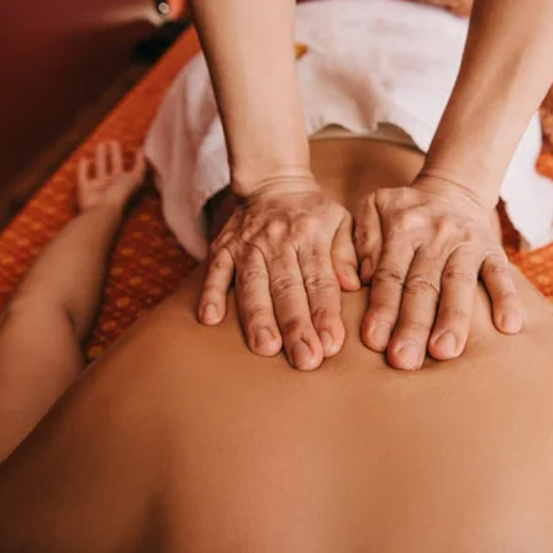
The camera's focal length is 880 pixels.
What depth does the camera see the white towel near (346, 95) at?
around 98.7 cm
